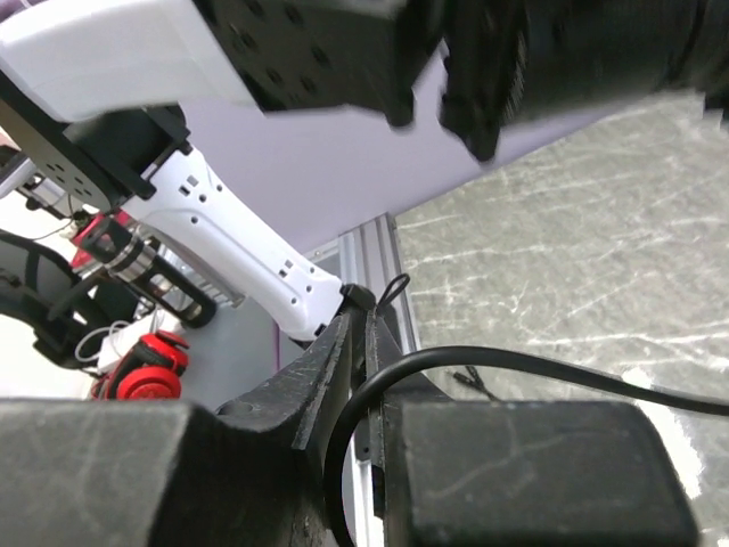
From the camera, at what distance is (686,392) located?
1.244 ft

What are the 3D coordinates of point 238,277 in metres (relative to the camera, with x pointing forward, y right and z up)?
(0.385, -0.115, -0.005)

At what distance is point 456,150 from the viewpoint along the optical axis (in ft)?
2.202

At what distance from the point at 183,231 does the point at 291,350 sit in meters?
0.335

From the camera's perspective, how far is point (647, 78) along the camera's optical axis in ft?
0.420

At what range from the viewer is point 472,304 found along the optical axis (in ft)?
1.801

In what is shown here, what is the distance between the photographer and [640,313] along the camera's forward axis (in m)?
0.440

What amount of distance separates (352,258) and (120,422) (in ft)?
2.238

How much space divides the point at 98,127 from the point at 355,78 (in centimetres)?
23.9

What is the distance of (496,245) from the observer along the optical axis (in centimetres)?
58.9

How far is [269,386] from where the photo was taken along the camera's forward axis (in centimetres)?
8.8

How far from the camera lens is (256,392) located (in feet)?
0.280

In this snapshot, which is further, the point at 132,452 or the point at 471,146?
the point at 471,146

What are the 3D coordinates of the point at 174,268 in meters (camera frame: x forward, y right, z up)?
(0.762, -0.338, 0.005)

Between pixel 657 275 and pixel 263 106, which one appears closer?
pixel 263 106

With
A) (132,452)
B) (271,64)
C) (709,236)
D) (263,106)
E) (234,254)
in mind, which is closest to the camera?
(132,452)

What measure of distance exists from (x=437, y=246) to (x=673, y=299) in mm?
297

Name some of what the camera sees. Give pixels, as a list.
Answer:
- black cable [524, 365]
